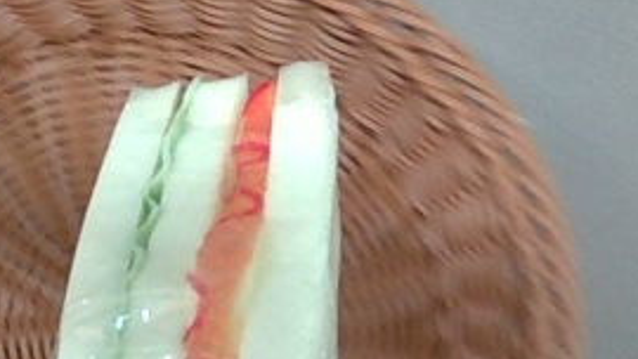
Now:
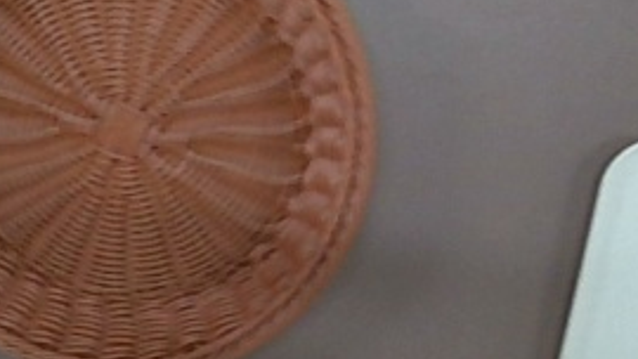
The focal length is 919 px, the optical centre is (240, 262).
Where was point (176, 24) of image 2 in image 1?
hidden
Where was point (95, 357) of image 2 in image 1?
out of view
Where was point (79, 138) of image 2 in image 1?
hidden
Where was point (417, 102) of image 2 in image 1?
out of view
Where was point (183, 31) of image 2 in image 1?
hidden
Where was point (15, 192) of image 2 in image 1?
out of view
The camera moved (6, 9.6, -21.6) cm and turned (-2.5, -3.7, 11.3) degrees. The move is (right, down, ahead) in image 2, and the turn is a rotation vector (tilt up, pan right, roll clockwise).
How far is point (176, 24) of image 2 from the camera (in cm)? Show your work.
Same point in image 1: hidden, so can't triangulate
Depth ≈ 54.1 cm
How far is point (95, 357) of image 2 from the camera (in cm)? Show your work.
Same point in image 1: out of view, so can't triangulate
Depth ≈ 56.1 cm
